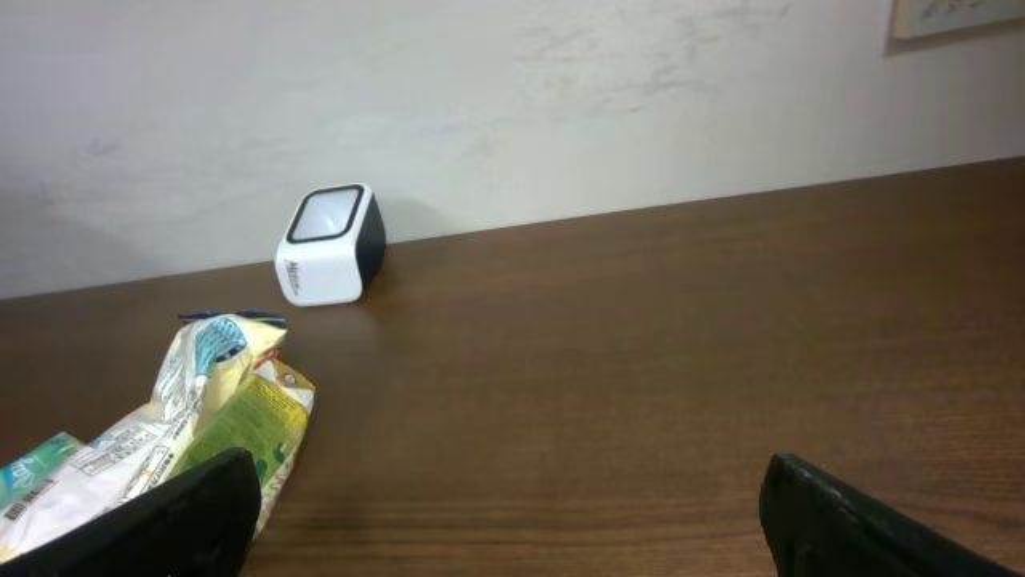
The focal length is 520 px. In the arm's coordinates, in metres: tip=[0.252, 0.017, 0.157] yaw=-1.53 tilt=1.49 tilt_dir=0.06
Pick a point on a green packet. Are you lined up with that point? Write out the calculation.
Green packet: at (34, 467)
Where the gripper would land, going straight down: below the picture
Error right in the picture ≈ -0.334 m
Error up in the picture ≈ 0.163 m
Picture right, in the arm's axes = (cos(yaw), sin(yaw)) = (cos(-1.53), sin(-1.53)) = (0.041, -0.999)
Picture up, in the arm's axes = (-sin(yaw), cos(yaw)) = (0.999, 0.041)
Move = error right × picture right + error up × picture up = -0.334 × (0.041, -0.999) + 0.163 × (0.999, 0.041) = (0.149, 0.340) m
New position = tip + move = (0.252, 0.017) + (0.149, 0.340) = (0.401, 0.357) m
Length of the move = √(0.149² + 0.340²) = 0.371 m
Lined up (within 0.02 m)? 0.371 ≥ 0.02, so no
